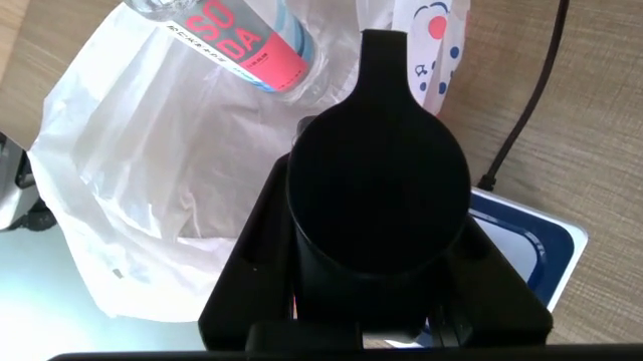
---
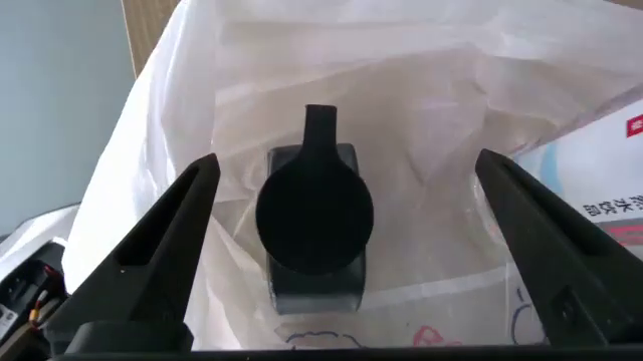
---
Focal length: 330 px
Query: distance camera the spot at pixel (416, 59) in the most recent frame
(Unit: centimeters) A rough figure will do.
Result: around 22 centimetres
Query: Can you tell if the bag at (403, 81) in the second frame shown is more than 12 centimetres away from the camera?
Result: yep
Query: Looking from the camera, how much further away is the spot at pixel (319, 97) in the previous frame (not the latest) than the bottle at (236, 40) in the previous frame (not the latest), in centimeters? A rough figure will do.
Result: around 10 centimetres
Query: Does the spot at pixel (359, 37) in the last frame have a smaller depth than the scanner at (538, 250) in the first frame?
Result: nope
